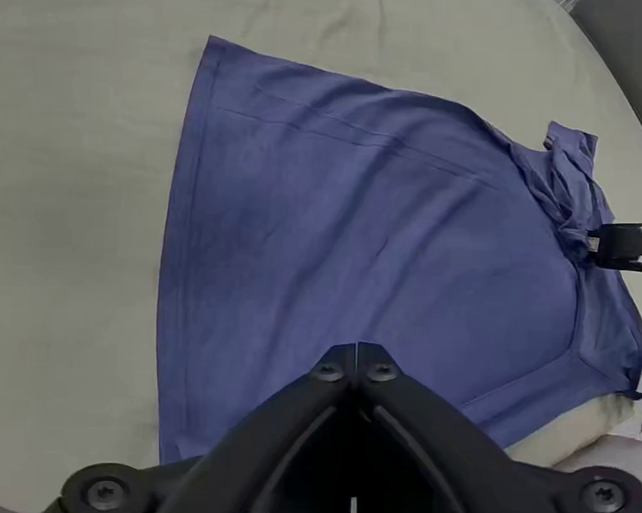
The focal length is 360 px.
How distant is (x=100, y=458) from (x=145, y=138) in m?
0.218

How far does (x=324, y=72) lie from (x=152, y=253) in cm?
23.6

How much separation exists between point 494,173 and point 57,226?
0.418 m

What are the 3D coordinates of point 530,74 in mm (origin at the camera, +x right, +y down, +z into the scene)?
(388, -324, 527)

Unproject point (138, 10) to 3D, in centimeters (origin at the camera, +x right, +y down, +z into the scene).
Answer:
(-18.6, -22.8, 26.5)

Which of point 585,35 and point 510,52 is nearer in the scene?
point 510,52

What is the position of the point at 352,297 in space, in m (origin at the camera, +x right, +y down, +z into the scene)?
(0.022, 0.030, 0.258)

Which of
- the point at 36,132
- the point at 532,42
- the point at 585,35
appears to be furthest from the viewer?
the point at 585,35

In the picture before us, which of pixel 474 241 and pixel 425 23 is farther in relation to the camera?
pixel 425 23

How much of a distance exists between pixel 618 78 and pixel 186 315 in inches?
58.31

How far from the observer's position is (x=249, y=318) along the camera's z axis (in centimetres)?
22.7

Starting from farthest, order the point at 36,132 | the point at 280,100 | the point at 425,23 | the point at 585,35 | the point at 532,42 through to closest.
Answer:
the point at 585,35 → the point at 532,42 → the point at 425,23 → the point at 280,100 → the point at 36,132

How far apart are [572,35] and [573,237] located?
1.026 metres

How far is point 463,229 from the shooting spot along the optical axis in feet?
1.061

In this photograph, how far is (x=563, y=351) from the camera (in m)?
0.329

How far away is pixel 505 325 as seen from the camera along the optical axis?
12.05 inches

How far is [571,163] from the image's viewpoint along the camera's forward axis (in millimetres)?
435

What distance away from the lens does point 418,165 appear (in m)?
0.328

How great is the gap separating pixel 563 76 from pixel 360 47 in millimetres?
583

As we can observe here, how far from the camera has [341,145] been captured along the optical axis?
0.981ft

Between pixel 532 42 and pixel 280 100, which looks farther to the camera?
pixel 532 42

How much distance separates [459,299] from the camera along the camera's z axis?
0.969 feet

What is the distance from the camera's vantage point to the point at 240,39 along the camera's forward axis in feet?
0.981
